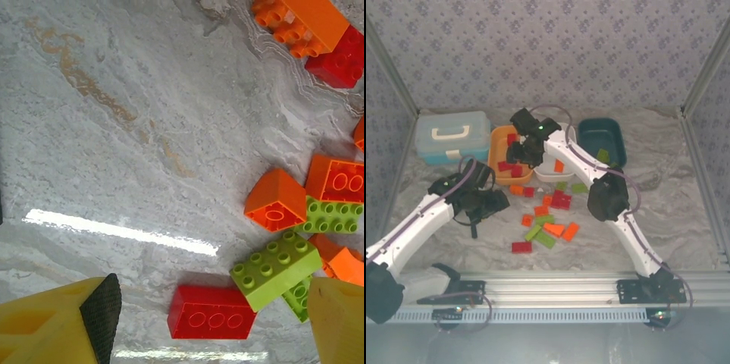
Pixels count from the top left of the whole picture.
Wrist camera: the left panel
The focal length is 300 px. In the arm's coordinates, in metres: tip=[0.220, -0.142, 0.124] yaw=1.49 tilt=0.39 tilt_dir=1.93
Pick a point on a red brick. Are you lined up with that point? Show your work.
Red brick: at (211, 312)
Spot straight below the gripper: (150, 190)
Error right in the picture ≈ 0.037 m
Error up in the picture ≈ -0.093 m
Picture right, in the arm's axes = (cos(yaw), sin(yaw)) = (cos(1.49), sin(1.49)) = (0.081, 0.997)
Picture up, in the arm's axes = (-sin(yaw), cos(yaw)) = (-0.997, 0.081)
Move = error right * picture right + error up * picture up = 0.037 * (0.081, 0.997) + (-0.093) * (-0.997, 0.081) = (0.096, 0.029) m
New position = tip + move = (0.220, -0.142) + (0.096, 0.029) = (0.316, -0.113) m
Length of the move = sqrt(0.096^2 + 0.029^2) = 0.100 m
Lined up (within 0.02 m)? 0.100 >= 0.02, so no
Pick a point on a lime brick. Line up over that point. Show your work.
Lime brick: at (276, 268)
Spot straight below the gripper: (150, 190)
Error right in the picture ≈ 0.083 m
Error up in the picture ≈ -0.061 m
Picture right, in the arm's axes = (cos(yaw), sin(yaw)) = (cos(1.49), sin(1.49)) = (0.081, 0.997)
Picture up, in the arm's axes = (-sin(yaw), cos(yaw)) = (-0.997, 0.081)
Move = error right * picture right + error up * picture up = 0.083 * (0.081, 0.997) + (-0.061) * (-0.997, 0.081) = (0.068, 0.078) m
New position = tip + move = (0.220, -0.142) + (0.068, 0.078) = (0.288, -0.064) m
Length of the move = sqrt(0.068^2 + 0.078^2) = 0.103 m
Already lined up (within 0.02 m)? 0.103 >= 0.02, so no
